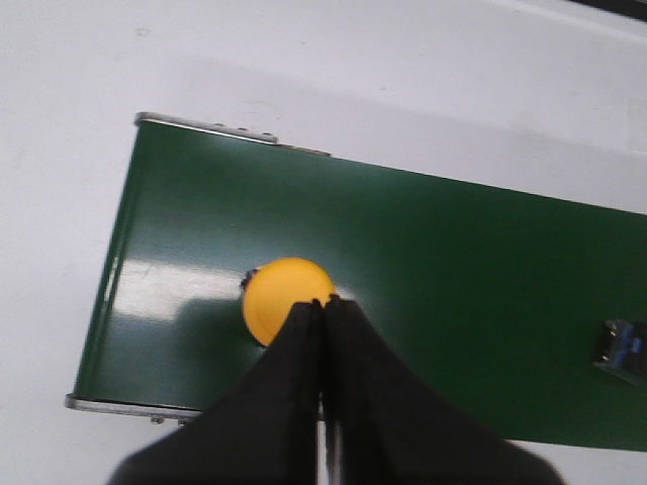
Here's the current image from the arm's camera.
how far is the spot at pixel (338, 85) from the spot at pixel (306, 305) in real life
A) 0.60 m B) 1.18 m C) 0.30 m D) 2.34 m

C) 0.30 m

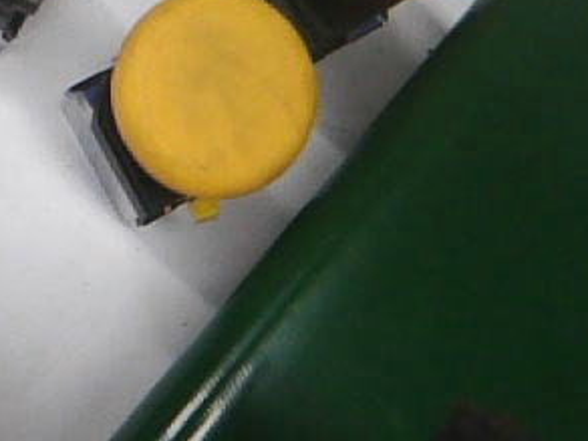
how far is the spot at pixel (131, 77) from the spot at pixel (391, 403) in real life
A) 0.05 m B) 0.08 m

B) 0.08 m

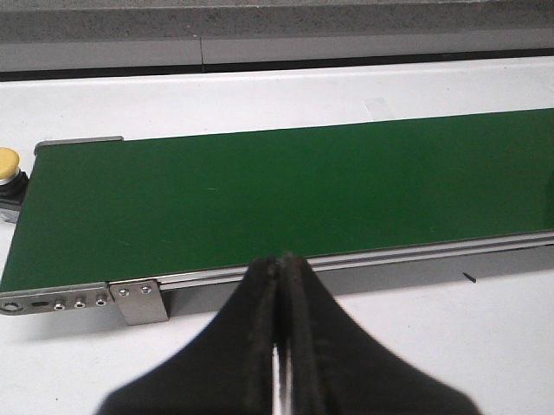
how far is the spot at pixel (15, 37) from the spot at pixel (462, 390) in real life
A) 0.36 m B) 1.01 m C) 0.61 m D) 1.68 m

C) 0.61 m

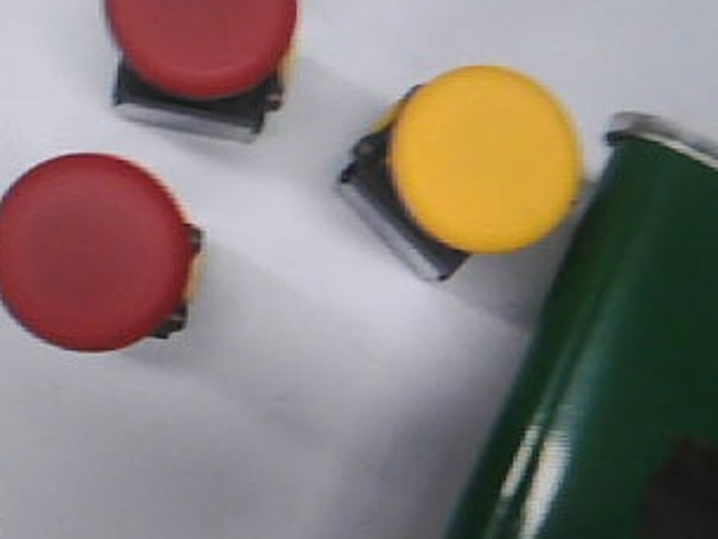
how far is the spot at pixel (175, 69) from the spot at pixel (486, 208) in real life
A) 0.12 m B) 0.07 m

B) 0.07 m

